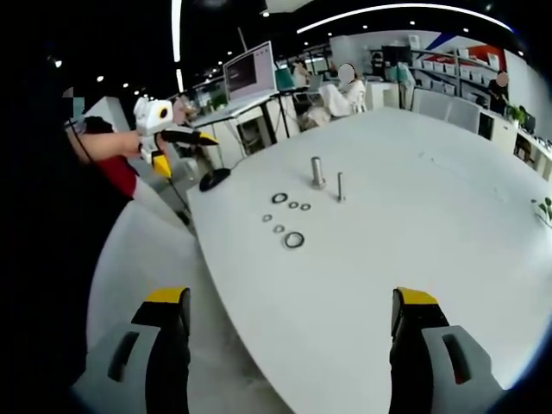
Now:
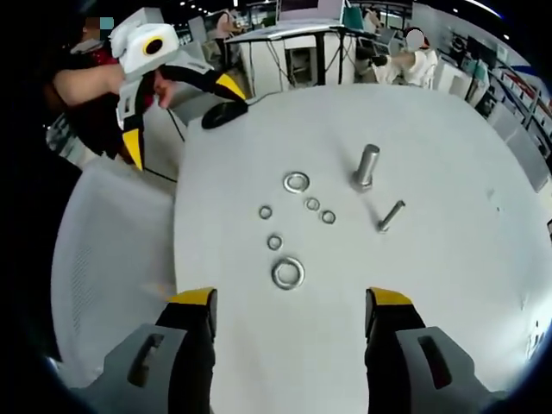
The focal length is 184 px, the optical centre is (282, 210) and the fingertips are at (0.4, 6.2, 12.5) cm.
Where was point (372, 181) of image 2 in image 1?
[325, 180]
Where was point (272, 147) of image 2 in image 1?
[257, 187]
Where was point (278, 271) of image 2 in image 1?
[288, 240]
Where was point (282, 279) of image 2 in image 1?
[293, 244]
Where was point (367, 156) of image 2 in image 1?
[313, 163]
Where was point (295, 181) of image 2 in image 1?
[279, 198]
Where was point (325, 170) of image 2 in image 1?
[294, 186]
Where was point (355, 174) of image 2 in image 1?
[314, 181]
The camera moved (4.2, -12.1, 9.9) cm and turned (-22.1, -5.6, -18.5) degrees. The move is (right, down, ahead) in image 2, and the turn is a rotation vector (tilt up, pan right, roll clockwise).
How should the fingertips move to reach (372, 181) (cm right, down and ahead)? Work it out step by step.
In image 1: (325, 180)
Lens distortion: small
Without the rotation = (325, 180) rotated by (22.1, 5.6, 18.5) degrees = (373, 119)
Shift in y = 119 - 181 = -62 px
Pixels from centre = 119 - 210 = -91 px
Depth = (focal length * move down - pixels from centre * move ahead) / shift = (184 * (-12.1) - (-91) * 9.9) / (-62) = (-2226.4 - (-900.9)) / (-62) = -1325.5 / (-62) = 21.4 cm
Right of the camera: about 11.5 cm
Down from the camera: about -3.8 cm
From the fingertips = (right, down, depth) - fingertips = (11.5, -3.8, 21.4) - (0.4, 6.2, 12.5) = (11.1, -10.0, 8.9) cm
Would the fingertips close on that exact spot? no
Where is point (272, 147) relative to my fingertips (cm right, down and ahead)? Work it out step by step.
In image 1: (257, 187)
Lens distortion: small
Without the rotation = (257, 187) rotated by (22.1, 5.6, 18.5) degrees = (295, 104)
Shift in y = 104 - 147 = -43 px
Pixels from centre = 104 - 210 = -106 px
Depth = (focal length * move down - pixels from centre * move ahead) / shift = (184 * (-12.1) - (-106) * 9.9) / (-43) = (-2226.4 - (-1049.4)) / (-43) = -1177 / (-43) = 27.4 cm
Right of the camera: about -1.4 cm
Down from the camera: about -9.8 cm
From the fingertips = (right, down, depth) - fingertips = (-1.4, -9.8, 27.4) - (0.4, 6.2, 12.5) = (-1.8, -16.0, 14.9) cm
Would the fingertips close on that exact spot? no
